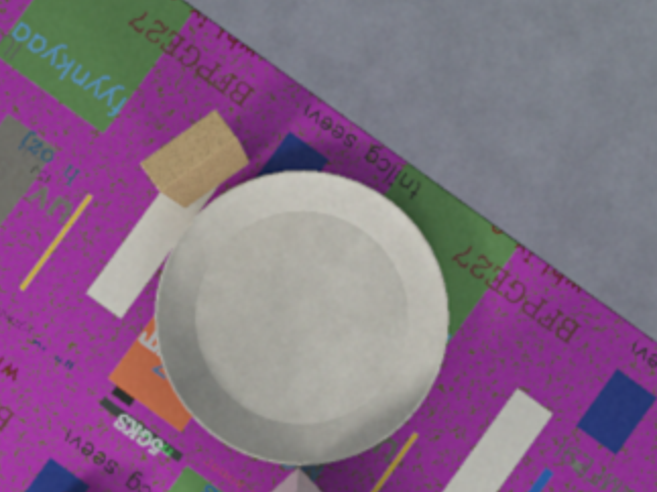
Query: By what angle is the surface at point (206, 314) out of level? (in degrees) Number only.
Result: 1
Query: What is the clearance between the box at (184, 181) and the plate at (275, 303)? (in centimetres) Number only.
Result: 1
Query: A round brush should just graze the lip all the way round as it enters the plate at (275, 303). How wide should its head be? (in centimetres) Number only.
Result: 23
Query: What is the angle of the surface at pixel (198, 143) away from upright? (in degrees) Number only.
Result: 90
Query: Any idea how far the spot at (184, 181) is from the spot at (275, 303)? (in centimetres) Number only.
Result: 16
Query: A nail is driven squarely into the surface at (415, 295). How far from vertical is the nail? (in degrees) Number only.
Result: 22
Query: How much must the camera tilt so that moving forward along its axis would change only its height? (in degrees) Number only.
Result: 3
